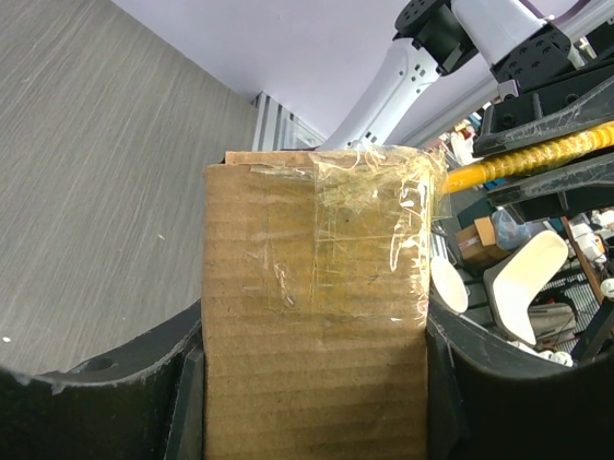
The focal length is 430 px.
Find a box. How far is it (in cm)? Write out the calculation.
Position in the image: (480, 250)
Endpoints: (462, 254), (495, 236)
Size in the image = √((495 - 462)² + (254 - 236)²) = 38 px
Physical size ≈ 27.7 cm
Depth = focal length × physical size / size in the image = 430 × 27.7 / 38 = 313.4 cm
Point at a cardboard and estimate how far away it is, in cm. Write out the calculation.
Position in the image: (315, 323)
Endpoints: (203, 319), (424, 319)
Size in the image = 424 - 203 = 221 px
Physical size ≈ 4.9 cm
Depth = focal length × physical size / size in the image = 430 × 4.9 / 221 = 9.5 cm
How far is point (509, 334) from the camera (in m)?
2.199
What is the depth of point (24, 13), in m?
0.511
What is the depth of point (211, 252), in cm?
9.5
